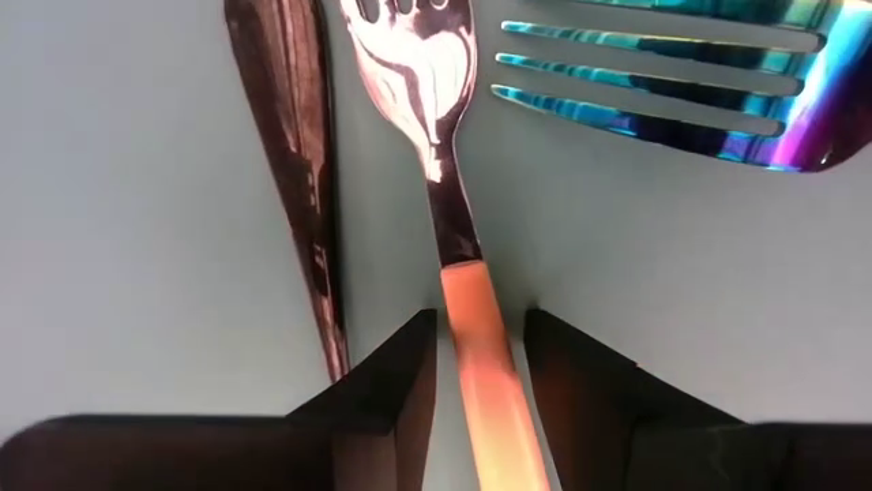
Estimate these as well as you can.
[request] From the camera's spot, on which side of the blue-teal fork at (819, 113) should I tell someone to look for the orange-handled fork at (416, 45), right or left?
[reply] Left.
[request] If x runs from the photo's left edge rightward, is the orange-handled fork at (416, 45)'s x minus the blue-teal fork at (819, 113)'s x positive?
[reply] No.
